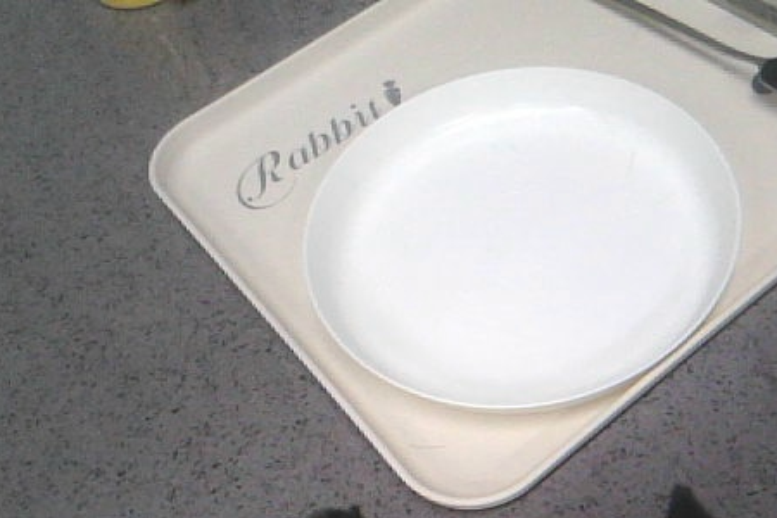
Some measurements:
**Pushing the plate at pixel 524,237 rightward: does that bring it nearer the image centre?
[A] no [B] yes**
[A]

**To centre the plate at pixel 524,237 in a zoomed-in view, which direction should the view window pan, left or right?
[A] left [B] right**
[B]

